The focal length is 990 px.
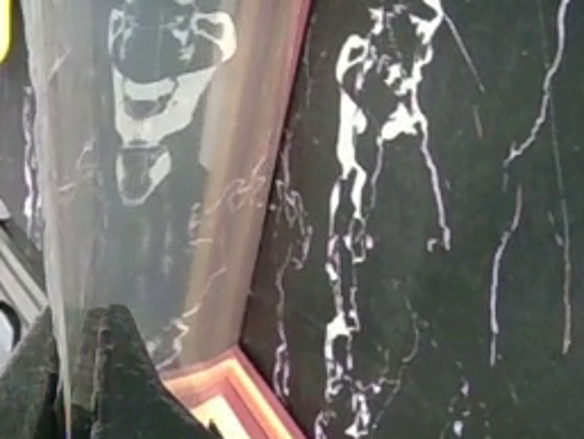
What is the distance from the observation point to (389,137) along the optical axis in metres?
0.347

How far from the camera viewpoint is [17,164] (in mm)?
819

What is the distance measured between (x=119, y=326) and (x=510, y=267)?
19.1 cm

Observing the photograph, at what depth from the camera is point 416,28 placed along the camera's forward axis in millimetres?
332

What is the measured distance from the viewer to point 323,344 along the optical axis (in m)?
0.390

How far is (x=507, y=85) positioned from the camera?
0.974 feet

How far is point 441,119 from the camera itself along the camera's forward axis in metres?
0.323

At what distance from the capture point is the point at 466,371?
1.037 ft

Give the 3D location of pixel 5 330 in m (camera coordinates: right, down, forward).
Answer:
(-0.259, 0.101, 0.865)

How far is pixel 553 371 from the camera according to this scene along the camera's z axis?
11.22 inches

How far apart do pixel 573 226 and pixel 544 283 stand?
0.020 m

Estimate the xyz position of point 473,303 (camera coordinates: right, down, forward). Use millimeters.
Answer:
(54, 26, 314)

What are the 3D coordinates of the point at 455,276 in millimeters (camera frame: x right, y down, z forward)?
(49, 18, 320)

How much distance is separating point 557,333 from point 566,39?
0.079 metres

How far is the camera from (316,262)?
0.392m
